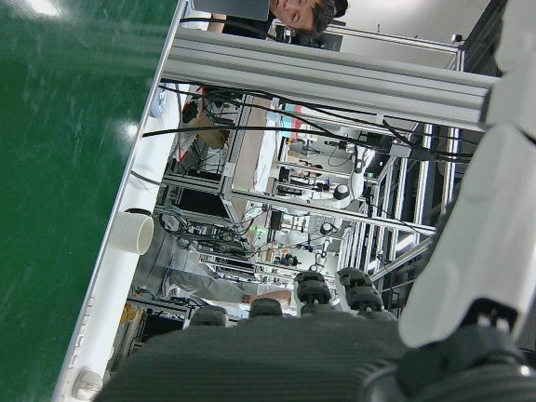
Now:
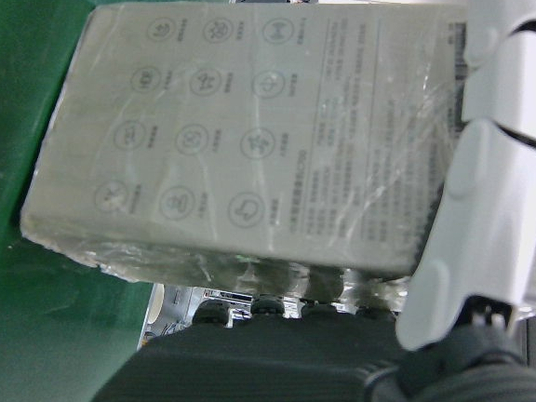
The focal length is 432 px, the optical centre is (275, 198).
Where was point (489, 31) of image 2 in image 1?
moved
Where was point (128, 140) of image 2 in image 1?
out of view
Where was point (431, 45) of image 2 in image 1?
out of view
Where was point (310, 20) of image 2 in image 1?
out of view
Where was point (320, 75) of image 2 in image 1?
out of view
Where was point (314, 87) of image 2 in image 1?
out of view
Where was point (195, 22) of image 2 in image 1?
out of view
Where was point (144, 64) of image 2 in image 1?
out of view
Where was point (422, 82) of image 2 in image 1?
out of view
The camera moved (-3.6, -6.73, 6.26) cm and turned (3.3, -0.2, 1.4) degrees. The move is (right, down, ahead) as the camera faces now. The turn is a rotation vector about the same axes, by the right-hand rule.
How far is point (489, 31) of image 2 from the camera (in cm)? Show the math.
Same point in image 1: it moved, so can't triangulate
Depth ≈ 9.3 cm
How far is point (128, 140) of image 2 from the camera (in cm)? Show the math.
Same point in image 1: out of view, so can't triangulate
Depth ≈ 12.0 cm
